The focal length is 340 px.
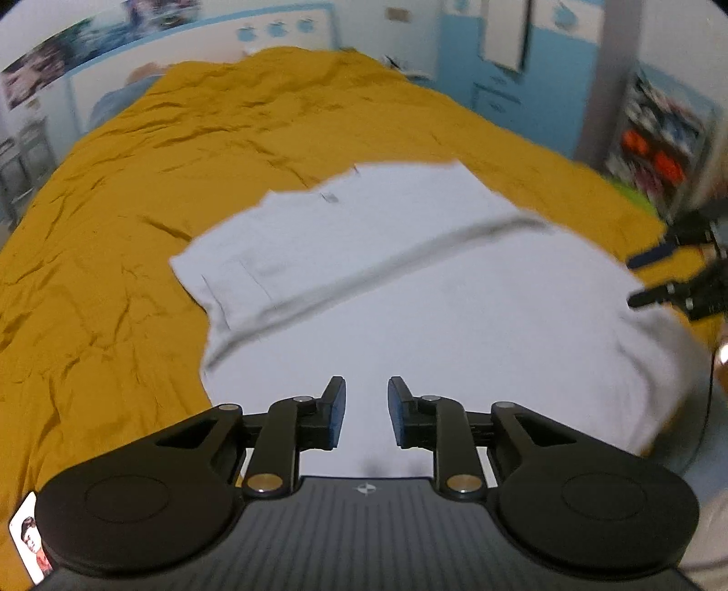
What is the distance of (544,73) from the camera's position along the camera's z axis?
1244mm

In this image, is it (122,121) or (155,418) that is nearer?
(155,418)

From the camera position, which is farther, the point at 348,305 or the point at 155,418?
the point at 348,305

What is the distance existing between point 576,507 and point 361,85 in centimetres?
141.5

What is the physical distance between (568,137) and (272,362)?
1774 millimetres

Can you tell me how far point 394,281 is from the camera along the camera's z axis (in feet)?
1.237

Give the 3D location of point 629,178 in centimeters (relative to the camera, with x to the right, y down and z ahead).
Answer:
(143.7, -67.8, 133.4)

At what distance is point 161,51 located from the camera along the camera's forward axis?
46.15 inches

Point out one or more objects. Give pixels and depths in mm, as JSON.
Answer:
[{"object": "mustard bedspread", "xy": [136, 205], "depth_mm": 572}]

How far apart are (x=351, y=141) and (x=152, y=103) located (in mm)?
990

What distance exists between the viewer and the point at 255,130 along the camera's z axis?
2.655 feet

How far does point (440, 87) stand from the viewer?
201.6 centimetres

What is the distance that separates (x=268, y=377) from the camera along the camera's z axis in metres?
0.282

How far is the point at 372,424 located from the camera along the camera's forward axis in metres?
0.243

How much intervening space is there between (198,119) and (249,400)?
116.3 cm

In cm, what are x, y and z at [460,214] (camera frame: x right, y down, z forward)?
(14.2, -13.1, 47.9)

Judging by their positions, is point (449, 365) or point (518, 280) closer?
point (449, 365)

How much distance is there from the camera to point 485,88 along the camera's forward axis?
1.681m
